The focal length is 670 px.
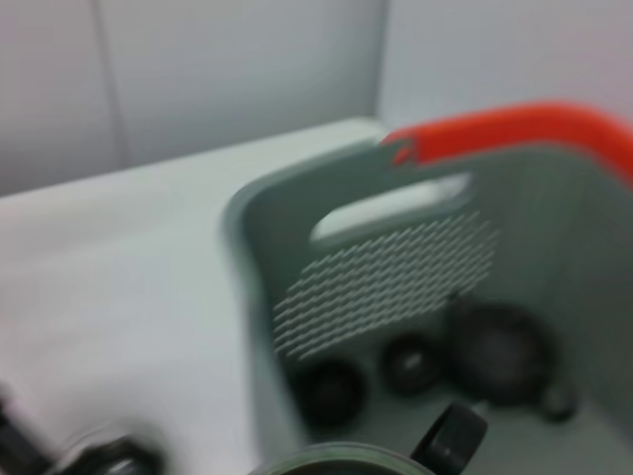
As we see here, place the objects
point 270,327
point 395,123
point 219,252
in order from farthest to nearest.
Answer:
1. point 395,123
2. point 219,252
3. point 270,327

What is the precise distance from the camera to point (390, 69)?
0.725 meters

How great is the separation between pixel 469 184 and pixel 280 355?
17.5cm

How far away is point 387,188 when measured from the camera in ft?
1.397

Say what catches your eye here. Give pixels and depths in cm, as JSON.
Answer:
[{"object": "teapot", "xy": [496, 355], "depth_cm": 47.4}]

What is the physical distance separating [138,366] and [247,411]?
95mm

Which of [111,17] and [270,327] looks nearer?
[270,327]

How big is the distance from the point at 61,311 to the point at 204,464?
7.57 inches

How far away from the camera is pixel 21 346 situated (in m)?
0.529

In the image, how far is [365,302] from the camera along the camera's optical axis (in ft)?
1.576

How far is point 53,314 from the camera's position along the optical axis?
55.5 centimetres

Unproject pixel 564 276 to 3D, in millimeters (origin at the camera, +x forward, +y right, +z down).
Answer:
(474, 173, 28)

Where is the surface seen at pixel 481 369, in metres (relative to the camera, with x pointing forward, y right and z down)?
(0.471, 0.115, 0.092)

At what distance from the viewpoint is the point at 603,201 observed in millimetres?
431

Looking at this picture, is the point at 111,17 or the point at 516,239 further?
the point at 111,17

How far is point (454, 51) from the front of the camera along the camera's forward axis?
2.005 ft

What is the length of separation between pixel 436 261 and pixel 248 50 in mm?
354

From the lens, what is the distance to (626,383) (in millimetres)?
449
